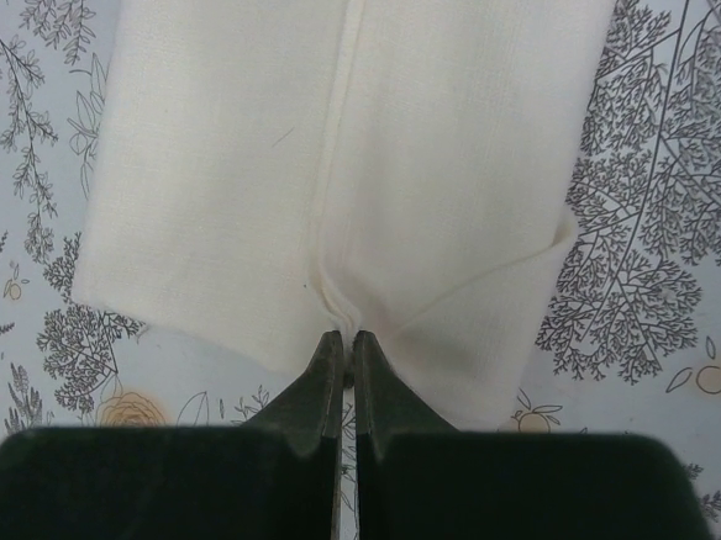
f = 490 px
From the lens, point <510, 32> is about 148 mm away.
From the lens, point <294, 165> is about 174 mm away.
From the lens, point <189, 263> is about 187 mm away.
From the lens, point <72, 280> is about 213 mm away.
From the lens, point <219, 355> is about 192 mm away.
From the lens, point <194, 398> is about 197 mm away.
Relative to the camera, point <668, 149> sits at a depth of 141 mm.
